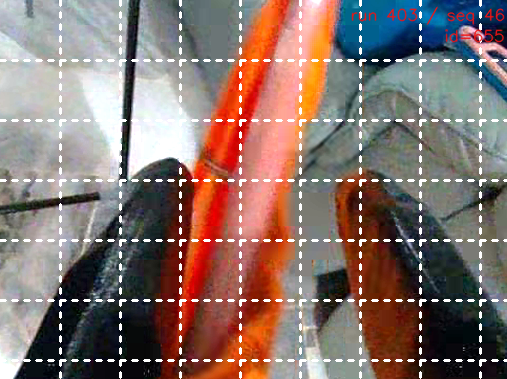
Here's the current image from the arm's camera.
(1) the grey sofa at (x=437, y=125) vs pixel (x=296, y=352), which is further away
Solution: pixel (x=296, y=352)
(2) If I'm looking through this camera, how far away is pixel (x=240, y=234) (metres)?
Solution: roughly 0.092 m
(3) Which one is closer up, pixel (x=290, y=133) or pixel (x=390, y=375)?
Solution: pixel (x=390, y=375)
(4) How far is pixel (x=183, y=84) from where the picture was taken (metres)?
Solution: roughly 1.130 m
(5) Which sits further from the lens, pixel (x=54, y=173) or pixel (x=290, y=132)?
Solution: pixel (x=54, y=173)
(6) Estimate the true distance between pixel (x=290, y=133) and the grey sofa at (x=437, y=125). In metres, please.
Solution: roughly 0.562 m
